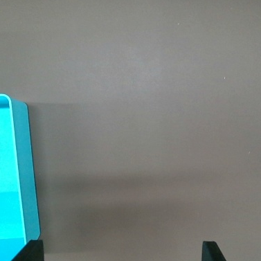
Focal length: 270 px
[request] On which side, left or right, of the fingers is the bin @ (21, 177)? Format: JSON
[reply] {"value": "left"}
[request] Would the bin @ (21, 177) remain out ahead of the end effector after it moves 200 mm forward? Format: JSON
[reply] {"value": true}
